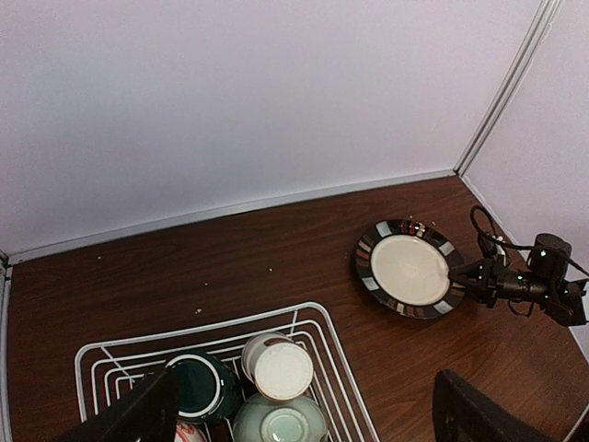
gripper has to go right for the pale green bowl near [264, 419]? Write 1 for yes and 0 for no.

0

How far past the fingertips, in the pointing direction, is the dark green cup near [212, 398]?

Estimated 11.8cm.

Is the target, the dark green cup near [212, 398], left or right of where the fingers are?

Left.

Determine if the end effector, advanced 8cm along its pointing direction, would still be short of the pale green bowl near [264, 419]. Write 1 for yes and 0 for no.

1

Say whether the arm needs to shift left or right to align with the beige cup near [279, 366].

Left, as far as I can tell.

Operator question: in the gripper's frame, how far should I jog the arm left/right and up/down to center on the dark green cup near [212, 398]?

The gripper should go 9.5cm left and 18.5cm down.

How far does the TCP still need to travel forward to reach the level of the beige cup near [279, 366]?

It's 15.6cm.

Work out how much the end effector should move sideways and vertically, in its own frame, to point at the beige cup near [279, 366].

It's 2.7cm left and 17.0cm down.

